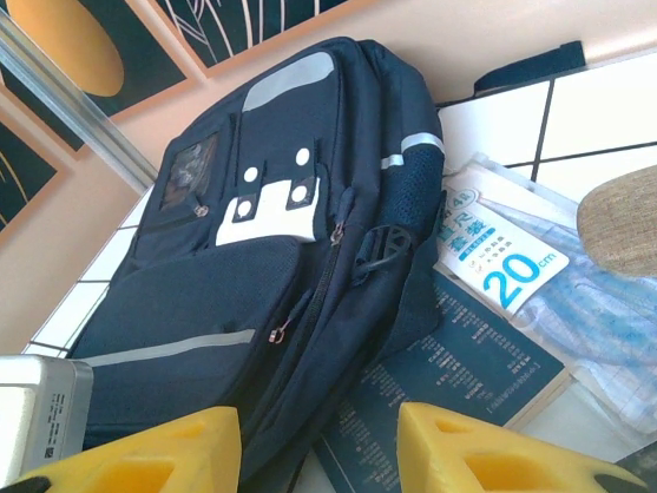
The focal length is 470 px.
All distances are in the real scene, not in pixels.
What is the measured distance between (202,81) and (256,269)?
14.39 inches

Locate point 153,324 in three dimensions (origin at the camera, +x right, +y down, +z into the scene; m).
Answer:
(-0.132, 0.059, 0.344)

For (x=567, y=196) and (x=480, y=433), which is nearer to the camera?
(x=480, y=433)

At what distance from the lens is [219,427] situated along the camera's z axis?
7.7 cm

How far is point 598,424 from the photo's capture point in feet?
0.679

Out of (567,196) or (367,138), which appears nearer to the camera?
(567,196)

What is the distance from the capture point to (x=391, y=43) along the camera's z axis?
1.490ft

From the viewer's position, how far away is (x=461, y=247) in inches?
12.11

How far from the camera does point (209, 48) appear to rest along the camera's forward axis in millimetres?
543

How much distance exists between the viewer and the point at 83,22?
0.583m

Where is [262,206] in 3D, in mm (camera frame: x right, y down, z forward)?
(-55, -33, 386)

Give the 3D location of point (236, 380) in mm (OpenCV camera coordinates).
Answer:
(-51, 74, 255)

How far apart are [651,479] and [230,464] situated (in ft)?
0.558

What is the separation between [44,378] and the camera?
0.143 meters

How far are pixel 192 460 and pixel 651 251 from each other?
0.732 ft

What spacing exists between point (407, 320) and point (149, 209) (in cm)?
34.9

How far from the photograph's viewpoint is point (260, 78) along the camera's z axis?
17.84 inches

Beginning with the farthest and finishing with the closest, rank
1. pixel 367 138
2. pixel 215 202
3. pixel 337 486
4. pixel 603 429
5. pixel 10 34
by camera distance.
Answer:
1. pixel 10 34
2. pixel 215 202
3. pixel 367 138
4. pixel 337 486
5. pixel 603 429

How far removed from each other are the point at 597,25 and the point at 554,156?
0.135 m

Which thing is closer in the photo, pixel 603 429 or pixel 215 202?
pixel 603 429

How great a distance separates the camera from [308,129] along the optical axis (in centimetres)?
39.1

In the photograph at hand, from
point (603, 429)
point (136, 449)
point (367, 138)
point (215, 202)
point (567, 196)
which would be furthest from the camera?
point (215, 202)

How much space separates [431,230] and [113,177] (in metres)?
0.630
